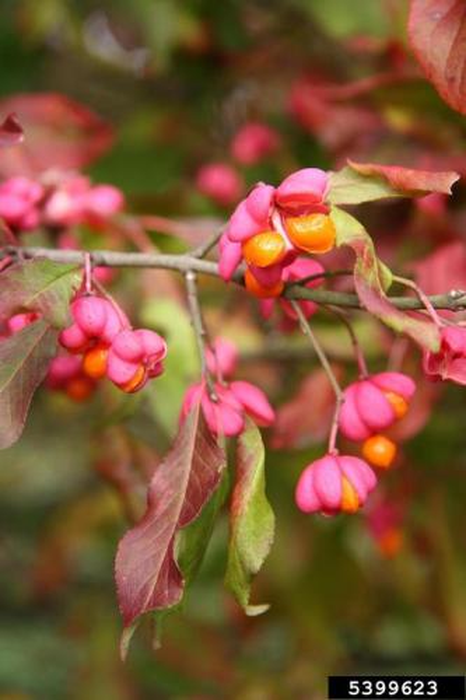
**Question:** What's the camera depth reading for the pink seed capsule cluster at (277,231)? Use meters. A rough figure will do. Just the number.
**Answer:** 0.28

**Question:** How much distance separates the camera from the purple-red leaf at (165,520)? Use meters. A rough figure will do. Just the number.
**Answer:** 0.29

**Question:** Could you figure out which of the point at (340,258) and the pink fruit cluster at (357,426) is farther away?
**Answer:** point at (340,258)

